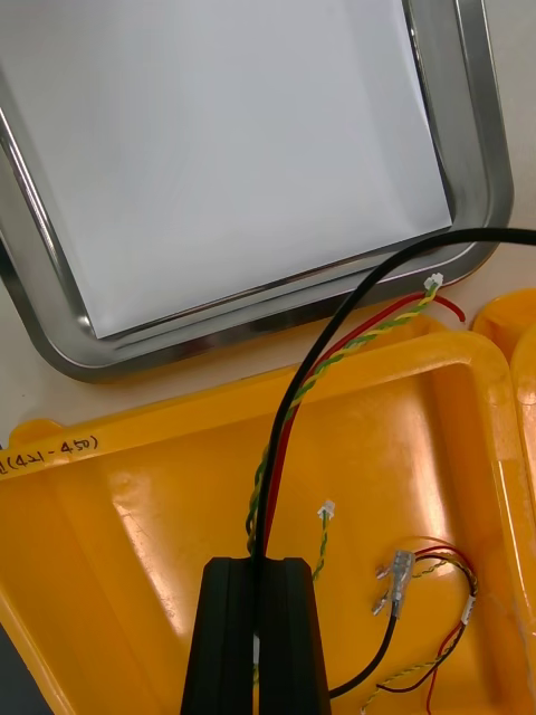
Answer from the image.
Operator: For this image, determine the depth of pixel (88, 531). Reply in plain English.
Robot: Looks like 12.4 inches.
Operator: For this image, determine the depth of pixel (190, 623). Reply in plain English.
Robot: Looks like 13.2 inches.
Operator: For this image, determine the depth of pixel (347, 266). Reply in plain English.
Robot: Looks like 9.5 inches.
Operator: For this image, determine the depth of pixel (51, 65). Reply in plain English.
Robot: Looks like 8.9 inches.
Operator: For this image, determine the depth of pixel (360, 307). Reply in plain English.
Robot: Looks like 9.0 inches.
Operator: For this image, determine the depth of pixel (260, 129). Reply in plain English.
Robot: Looks like 8.9 inches.
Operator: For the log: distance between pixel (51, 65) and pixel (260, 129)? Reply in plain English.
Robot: roughly 4.5 inches
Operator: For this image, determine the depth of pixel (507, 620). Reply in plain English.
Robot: Its depth is about 10.0 inches.
